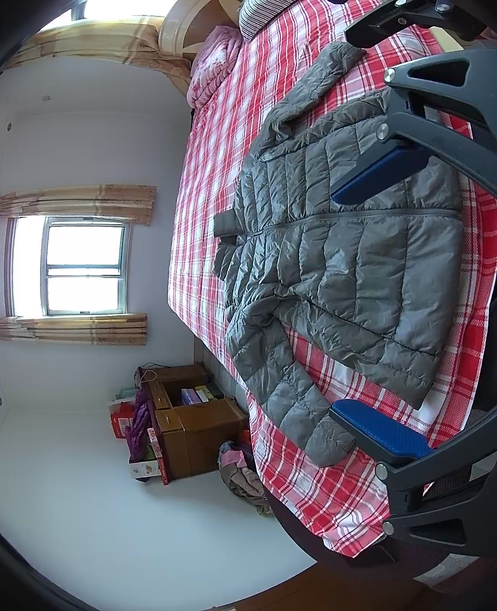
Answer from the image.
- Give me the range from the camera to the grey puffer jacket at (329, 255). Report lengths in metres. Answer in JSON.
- {"value_m": 0.38}
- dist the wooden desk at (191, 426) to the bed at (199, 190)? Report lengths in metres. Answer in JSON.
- {"value_m": 1.59}
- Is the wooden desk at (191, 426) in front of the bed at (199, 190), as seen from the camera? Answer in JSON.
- {"value": false}
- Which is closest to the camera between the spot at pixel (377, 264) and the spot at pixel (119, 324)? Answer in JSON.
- {"value": "spot at pixel (377, 264)"}
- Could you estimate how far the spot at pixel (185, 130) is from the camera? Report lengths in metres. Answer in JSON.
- {"value_m": 2.02}
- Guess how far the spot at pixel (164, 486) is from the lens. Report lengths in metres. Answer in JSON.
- {"value_m": 1.39}
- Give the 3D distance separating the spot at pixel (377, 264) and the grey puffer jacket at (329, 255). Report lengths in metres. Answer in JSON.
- {"value_m": 0.09}
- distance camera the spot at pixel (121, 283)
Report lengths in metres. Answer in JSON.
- {"value_m": 2.19}
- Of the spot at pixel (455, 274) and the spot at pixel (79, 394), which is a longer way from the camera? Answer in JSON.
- {"value": "spot at pixel (79, 394)"}
